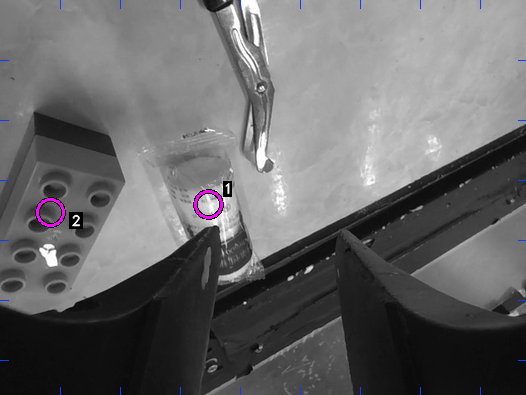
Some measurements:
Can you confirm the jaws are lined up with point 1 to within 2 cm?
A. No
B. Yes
A.
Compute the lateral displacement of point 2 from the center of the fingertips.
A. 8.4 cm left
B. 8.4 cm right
A.
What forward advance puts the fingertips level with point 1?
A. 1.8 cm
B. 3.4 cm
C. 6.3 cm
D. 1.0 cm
B.
